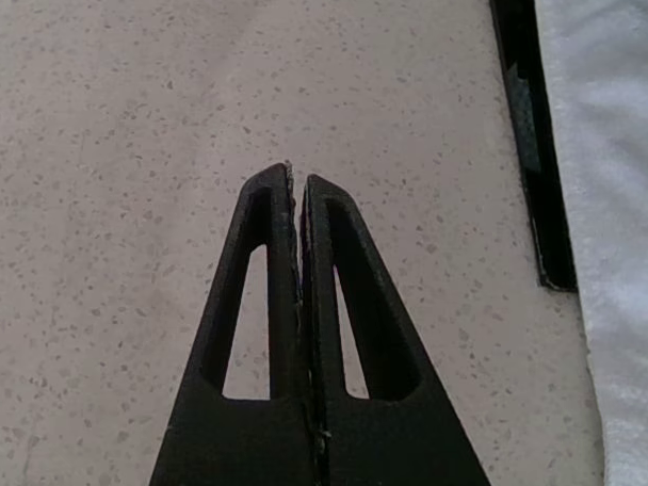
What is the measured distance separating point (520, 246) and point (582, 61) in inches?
4.13

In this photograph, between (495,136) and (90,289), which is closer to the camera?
(90,289)

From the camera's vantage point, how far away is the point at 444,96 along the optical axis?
32.1 cm

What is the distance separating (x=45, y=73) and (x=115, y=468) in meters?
0.17

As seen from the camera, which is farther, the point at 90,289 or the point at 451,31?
the point at 451,31

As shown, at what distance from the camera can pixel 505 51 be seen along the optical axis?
0.34 meters

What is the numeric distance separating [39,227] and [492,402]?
182 millimetres

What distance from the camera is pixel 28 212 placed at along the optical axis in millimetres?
261

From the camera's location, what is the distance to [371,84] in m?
0.32

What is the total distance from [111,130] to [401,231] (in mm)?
128

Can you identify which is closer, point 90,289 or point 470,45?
point 90,289

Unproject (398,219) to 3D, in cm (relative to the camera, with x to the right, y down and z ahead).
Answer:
(2.9, -1.0, 28.9)

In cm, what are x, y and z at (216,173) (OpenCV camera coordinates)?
(-4.5, -2.9, 28.4)

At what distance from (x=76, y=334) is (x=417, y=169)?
0.15m

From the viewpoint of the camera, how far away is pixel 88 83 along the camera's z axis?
0.29m

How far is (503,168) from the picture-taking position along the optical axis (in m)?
0.31

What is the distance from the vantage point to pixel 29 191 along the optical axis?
0.27 metres

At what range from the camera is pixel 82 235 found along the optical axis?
0.26 meters

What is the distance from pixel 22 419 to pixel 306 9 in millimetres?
224

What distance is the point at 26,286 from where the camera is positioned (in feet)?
0.81

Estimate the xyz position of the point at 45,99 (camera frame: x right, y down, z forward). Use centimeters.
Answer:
(-12.1, -6.3, 28.6)
